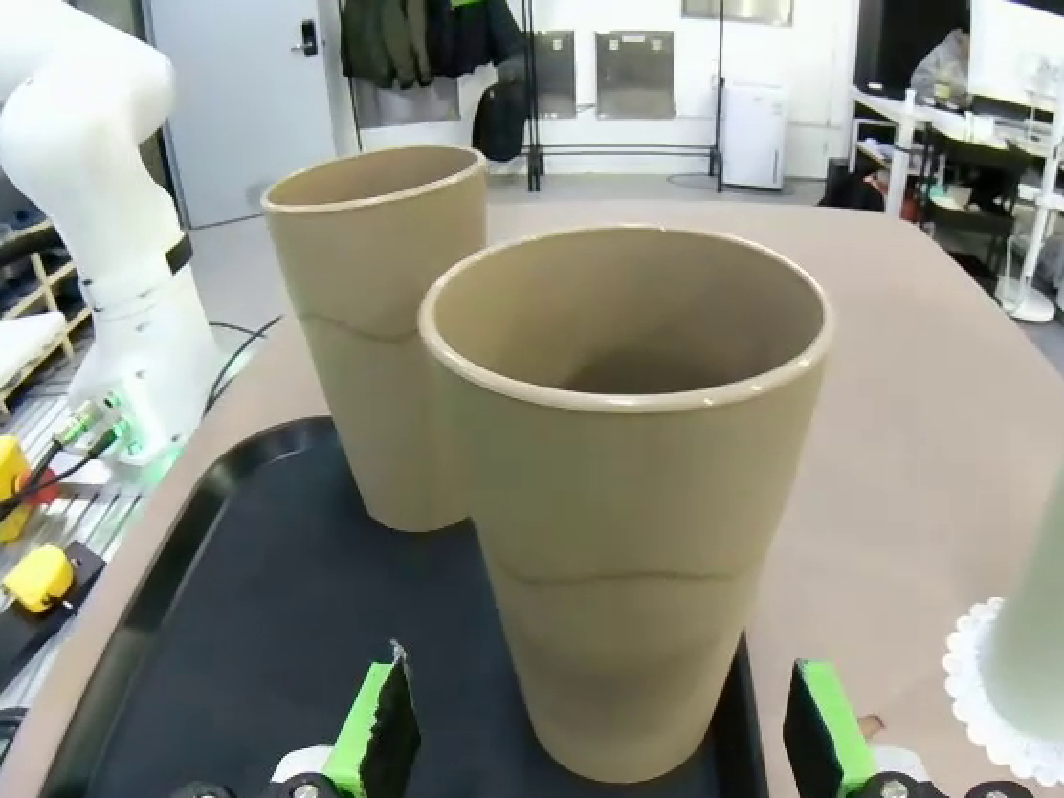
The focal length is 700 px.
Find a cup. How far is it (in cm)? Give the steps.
Position in the image: (630, 372)
Endpoints: (600, 227), (724, 680)
Size in the image = √((724 - 600)² + (680 - 227)²) = 470 px
Physical size ≈ 12.9 cm
Distance from the camera = focal length · physical size / size in the image = 700 · 12.9 / 470 = 19.2 cm
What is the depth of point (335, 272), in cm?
21.8
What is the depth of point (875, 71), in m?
3.265
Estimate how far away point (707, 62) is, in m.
3.291
